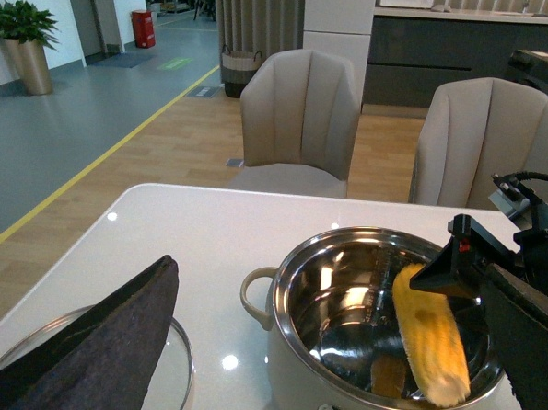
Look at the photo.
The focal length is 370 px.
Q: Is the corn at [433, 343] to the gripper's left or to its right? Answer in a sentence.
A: To reach the corn at [433, 343], the hand has to go right.
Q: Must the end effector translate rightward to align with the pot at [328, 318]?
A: Yes
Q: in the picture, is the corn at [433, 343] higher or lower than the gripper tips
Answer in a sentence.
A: The corn at [433, 343] is lower in the picture.
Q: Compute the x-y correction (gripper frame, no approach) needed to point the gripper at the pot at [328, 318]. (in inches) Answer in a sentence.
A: In the gripper's own frame, pointing the fingers straight at the pot at [328, 318] calls for a shift of 1.4 in right and 11.4 in down.
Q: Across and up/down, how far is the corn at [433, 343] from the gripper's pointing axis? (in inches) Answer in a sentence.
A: To center the corn at [433, 343] on the tool axis, the gripper moves 4.3 in right and 7.6 in down.
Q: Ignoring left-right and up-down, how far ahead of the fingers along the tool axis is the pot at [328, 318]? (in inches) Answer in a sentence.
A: Counting only the direction the gripper points, the pot at [328, 318] is ahead of the jaw tips by 9.4 in.
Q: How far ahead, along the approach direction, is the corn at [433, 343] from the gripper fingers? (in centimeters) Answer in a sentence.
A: Ignoring sideways offset, the corn at [433, 343] is ahead of the fingertips along the tool axis by 12.6 cm.
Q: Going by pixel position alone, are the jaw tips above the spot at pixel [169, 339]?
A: Yes.
